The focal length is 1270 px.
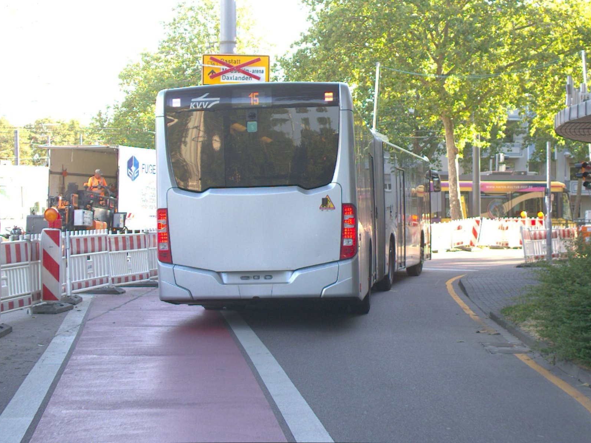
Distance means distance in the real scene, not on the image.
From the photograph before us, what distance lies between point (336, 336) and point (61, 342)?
3307 mm

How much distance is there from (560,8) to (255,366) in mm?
36683

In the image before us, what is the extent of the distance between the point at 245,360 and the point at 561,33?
3745cm

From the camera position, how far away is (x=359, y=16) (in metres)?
45.1

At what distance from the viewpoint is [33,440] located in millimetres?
8348

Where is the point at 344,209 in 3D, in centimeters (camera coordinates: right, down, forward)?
(58, -15, 1500)

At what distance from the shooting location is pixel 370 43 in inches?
1821

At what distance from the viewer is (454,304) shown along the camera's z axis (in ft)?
69.4

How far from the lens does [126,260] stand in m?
22.4

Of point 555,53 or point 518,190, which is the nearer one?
point 555,53

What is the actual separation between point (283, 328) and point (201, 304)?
1.46m

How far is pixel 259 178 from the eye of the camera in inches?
593

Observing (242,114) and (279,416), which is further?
(242,114)

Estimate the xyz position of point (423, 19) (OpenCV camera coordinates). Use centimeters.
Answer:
(458, -719, 4531)

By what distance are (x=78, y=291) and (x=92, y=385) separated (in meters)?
9.02

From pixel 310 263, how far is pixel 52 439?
6983 mm

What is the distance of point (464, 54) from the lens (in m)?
45.7

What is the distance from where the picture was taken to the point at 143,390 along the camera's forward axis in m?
10.5

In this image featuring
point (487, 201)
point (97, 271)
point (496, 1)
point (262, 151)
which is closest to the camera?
point (262, 151)

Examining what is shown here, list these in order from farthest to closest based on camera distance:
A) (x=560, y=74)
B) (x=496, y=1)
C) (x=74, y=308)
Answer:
(x=560, y=74) > (x=496, y=1) > (x=74, y=308)

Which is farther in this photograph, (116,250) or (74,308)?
(116,250)

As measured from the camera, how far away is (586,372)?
11.5m

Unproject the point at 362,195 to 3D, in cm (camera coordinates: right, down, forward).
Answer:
(78, -30, 1487)
